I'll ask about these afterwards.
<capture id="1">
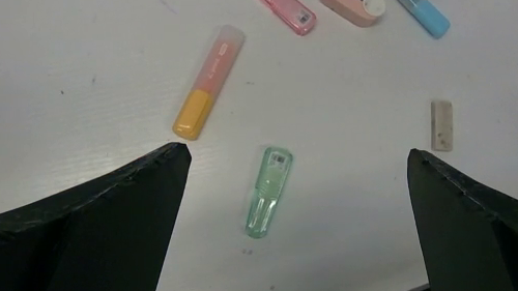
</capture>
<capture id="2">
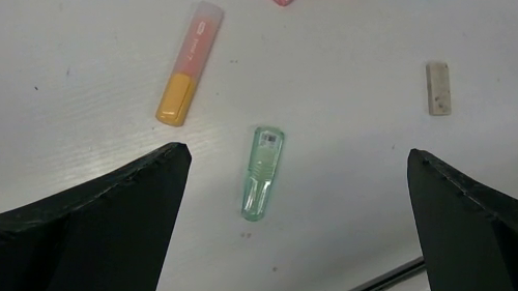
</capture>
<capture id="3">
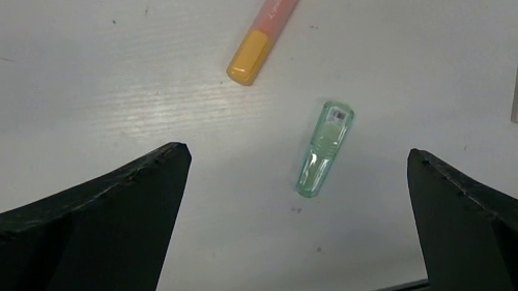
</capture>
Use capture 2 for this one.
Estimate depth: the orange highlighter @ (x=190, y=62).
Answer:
36.3 centimetres
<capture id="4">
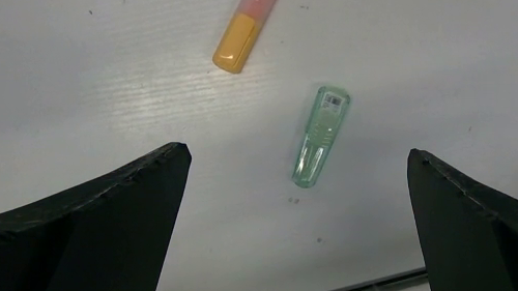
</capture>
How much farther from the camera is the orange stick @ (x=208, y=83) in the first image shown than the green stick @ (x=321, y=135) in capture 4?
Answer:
5.2 centimetres
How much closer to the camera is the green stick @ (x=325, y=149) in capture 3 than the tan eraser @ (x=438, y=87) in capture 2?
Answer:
7.2 centimetres
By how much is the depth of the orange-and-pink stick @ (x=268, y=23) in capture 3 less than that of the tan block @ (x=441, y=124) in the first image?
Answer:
9.7 centimetres
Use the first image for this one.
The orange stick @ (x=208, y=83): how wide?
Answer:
2.5 centimetres
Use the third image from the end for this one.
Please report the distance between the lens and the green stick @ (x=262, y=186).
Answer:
36.4 centimetres
